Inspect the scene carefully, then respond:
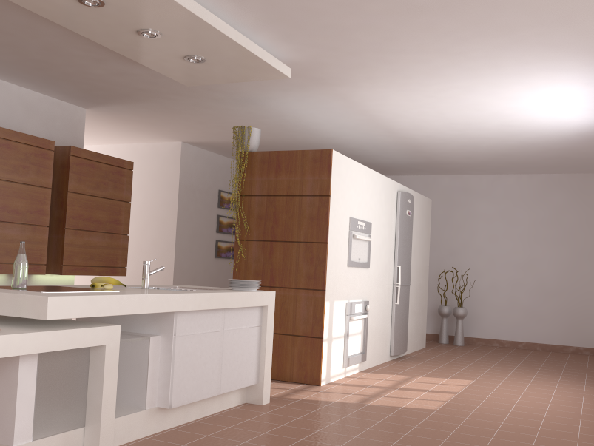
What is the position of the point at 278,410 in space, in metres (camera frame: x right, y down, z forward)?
(-0.13, 1.28, 4.46)

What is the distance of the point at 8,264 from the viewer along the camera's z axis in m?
5.48

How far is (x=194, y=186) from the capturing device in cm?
863

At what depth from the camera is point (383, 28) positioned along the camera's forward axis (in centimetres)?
413

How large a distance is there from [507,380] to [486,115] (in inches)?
99.9

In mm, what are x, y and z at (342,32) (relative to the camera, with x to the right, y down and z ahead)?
(291, -1222, 4244)

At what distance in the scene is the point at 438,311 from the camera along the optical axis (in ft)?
31.1

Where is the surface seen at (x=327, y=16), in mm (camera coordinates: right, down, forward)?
(183, -1245, 3986)

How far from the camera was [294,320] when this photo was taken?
5.60 meters

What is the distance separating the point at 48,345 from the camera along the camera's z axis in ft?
9.31

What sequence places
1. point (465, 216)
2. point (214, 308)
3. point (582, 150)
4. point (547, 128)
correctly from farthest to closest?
point (465, 216) > point (582, 150) > point (547, 128) > point (214, 308)

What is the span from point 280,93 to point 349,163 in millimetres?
878

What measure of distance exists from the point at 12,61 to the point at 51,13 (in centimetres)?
170

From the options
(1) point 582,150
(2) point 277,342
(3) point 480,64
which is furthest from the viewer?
(1) point 582,150

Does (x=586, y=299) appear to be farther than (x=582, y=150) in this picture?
Yes

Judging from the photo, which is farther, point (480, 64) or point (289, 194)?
point (289, 194)

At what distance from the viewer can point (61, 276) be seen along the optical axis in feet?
21.4

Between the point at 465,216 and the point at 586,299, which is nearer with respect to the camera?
the point at 586,299

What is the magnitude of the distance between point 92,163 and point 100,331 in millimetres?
3565

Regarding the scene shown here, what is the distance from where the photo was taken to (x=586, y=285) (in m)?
8.96

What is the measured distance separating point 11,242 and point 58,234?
0.61 meters

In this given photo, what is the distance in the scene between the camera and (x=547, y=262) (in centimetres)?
920

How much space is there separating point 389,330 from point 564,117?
2.85m
